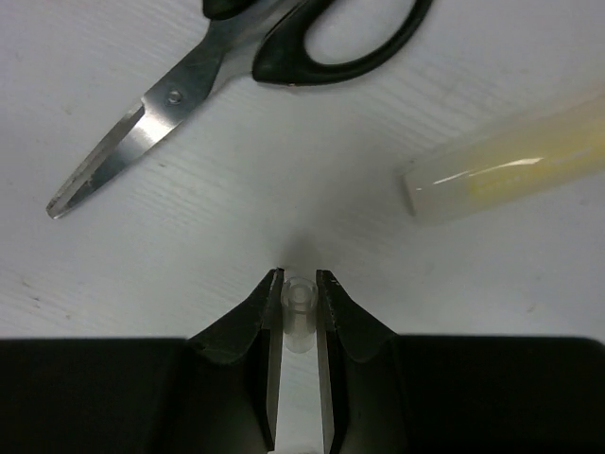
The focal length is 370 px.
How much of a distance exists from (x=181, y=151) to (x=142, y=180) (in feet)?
0.063

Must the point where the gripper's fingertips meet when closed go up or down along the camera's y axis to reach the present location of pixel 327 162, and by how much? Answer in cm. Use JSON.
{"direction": "up", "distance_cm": 4.3}

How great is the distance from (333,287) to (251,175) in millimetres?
50

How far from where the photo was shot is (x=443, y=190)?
0.444 feet

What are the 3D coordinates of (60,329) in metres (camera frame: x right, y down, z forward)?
(-0.110, 0.048, 0.169)

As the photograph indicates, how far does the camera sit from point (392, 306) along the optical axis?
0.161m

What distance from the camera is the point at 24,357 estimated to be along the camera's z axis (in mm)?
33

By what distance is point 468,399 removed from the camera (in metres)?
0.030

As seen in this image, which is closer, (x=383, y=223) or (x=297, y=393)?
(x=383, y=223)

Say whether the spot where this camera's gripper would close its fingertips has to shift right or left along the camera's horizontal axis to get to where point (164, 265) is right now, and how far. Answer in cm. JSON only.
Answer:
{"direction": "left", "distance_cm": 5.5}

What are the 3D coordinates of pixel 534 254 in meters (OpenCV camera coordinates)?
(0.095, 0.012, 0.149)

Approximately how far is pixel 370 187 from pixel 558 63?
0.234 feet

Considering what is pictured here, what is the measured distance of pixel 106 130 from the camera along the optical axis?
0.424 feet

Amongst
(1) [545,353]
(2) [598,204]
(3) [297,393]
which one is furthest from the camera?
(3) [297,393]

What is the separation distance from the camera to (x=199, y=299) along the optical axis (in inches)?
6.30

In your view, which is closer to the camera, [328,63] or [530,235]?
[328,63]

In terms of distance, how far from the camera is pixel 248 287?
15.7 centimetres

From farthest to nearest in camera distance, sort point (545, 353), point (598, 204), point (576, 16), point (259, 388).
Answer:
point (598, 204) > point (576, 16) > point (259, 388) > point (545, 353)

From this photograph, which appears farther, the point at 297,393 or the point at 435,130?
the point at 297,393

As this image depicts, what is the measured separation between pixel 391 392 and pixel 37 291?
173 mm

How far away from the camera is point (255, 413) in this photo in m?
0.066

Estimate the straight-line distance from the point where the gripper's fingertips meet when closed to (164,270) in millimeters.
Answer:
56

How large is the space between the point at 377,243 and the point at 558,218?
0.070 metres

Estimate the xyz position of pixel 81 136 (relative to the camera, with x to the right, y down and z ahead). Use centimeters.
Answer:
(-7.7, -3.1, 13.0)

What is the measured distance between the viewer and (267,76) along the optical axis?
11.6 centimetres

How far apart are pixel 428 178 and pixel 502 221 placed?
0.036 meters

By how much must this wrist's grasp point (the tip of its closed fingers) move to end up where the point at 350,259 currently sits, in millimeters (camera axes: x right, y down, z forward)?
(20, -7, 2)
